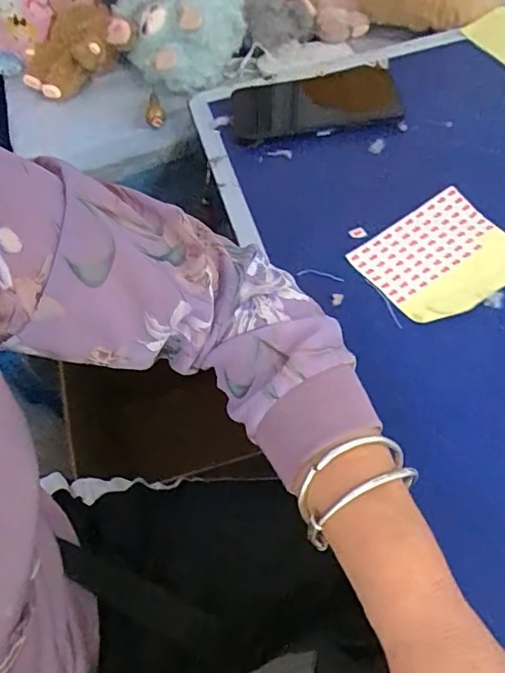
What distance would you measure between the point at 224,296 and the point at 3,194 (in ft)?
0.436

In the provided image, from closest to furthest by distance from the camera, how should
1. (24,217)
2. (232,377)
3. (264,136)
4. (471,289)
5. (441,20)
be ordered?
(24,217) → (232,377) → (471,289) → (264,136) → (441,20)

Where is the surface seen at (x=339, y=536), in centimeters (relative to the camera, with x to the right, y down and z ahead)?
(4.2, 9.8, 26.0)

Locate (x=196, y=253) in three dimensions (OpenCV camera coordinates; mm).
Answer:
(-33, -48, 310)

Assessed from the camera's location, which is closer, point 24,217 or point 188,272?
point 24,217

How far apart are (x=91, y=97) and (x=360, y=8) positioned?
341mm

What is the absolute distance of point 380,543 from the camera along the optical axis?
24.5cm

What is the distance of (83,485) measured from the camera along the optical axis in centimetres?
54.7

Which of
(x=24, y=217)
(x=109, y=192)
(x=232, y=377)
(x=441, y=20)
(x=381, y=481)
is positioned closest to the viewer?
(x=24, y=217)

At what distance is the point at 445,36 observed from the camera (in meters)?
0.578

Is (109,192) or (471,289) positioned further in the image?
(471,289)

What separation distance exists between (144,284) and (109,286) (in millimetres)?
22

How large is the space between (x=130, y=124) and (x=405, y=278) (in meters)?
0.371

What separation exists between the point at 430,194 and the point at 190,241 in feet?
0.858

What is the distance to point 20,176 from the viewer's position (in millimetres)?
246

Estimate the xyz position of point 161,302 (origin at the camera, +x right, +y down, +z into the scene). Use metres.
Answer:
(-0.049, -0.018, 0.291)

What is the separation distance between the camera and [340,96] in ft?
1.785

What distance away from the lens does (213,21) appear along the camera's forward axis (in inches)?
22.34

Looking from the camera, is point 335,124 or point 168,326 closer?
point 168,326

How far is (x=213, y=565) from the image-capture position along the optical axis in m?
0.491

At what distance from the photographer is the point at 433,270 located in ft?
1.440

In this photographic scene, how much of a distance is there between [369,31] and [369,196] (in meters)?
0.305

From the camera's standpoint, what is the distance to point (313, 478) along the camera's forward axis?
27.9 cm
